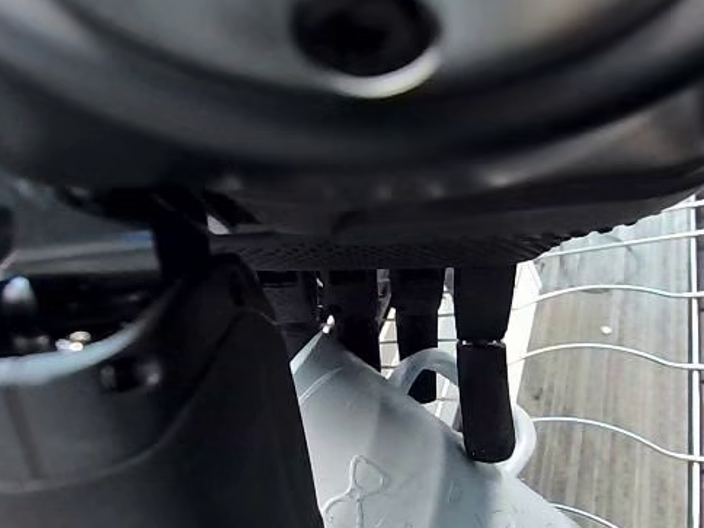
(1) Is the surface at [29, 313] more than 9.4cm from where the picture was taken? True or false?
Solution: false
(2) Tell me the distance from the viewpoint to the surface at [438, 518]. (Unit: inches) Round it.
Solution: 4in
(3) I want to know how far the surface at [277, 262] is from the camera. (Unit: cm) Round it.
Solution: 9cm
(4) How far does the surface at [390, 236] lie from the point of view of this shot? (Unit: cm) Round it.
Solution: 7cm
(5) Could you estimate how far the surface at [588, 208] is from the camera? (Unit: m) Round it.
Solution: 0.06m
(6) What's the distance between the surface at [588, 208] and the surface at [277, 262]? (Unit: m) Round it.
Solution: 0.06m
